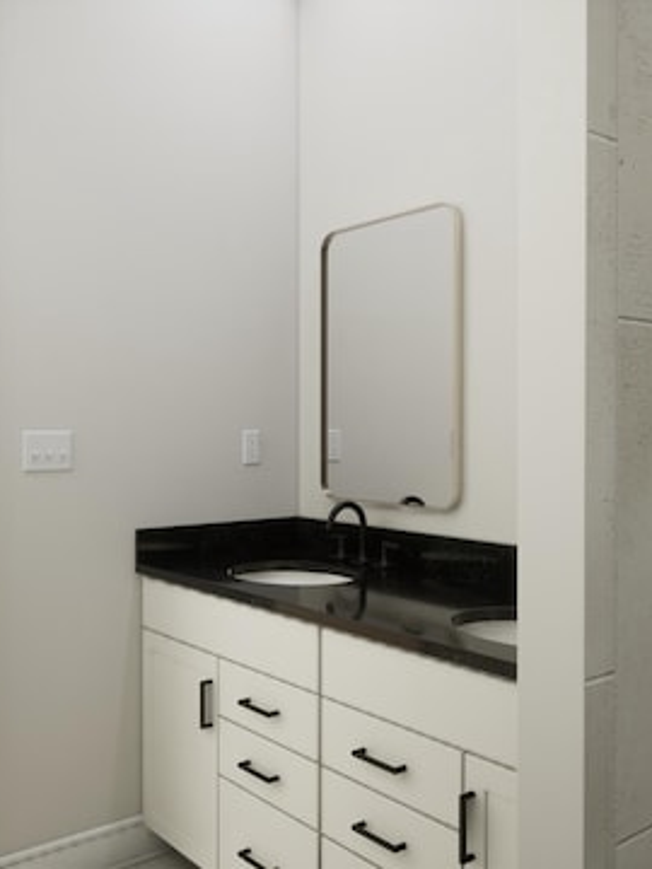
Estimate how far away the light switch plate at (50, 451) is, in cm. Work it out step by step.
Opposite edges: (21, 450), (74, 450)
True span ~ 14.5 cm
Apparent span = 74 - 21 = 53 px
Focal length ~ 860 px
Distance = focal length * true span / apparent span = 860 * 14.5 / 53 = 235.3 cm
